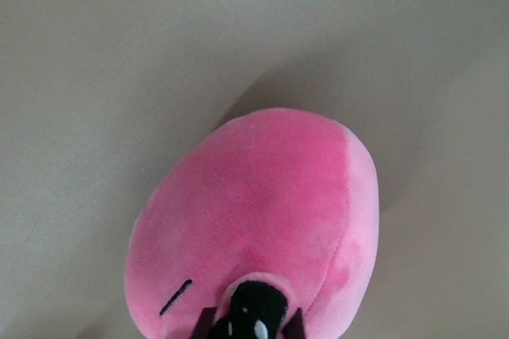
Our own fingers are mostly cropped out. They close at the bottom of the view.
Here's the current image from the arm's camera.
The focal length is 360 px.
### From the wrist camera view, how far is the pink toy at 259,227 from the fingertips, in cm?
~4.7cm

